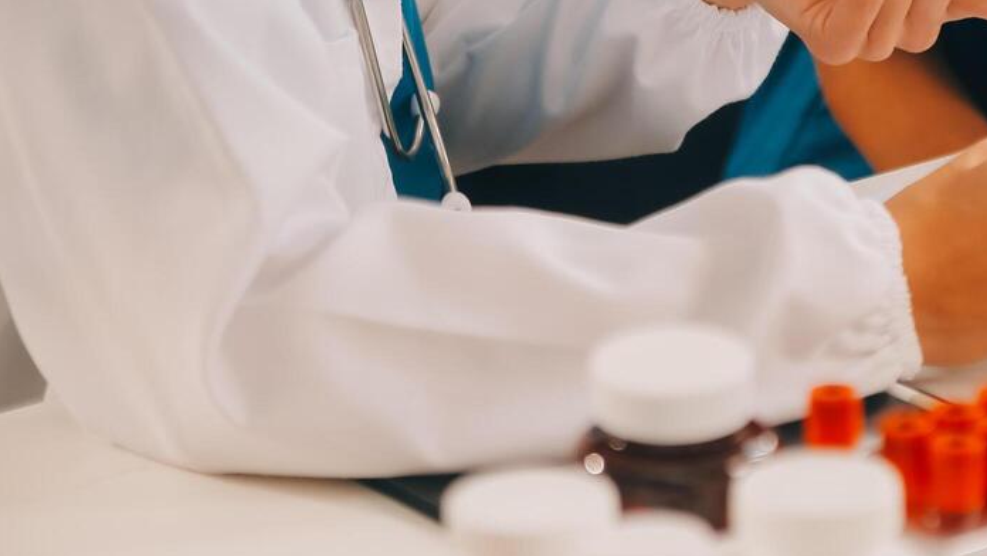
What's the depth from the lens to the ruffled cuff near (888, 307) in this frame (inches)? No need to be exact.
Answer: It's about 47 in away.
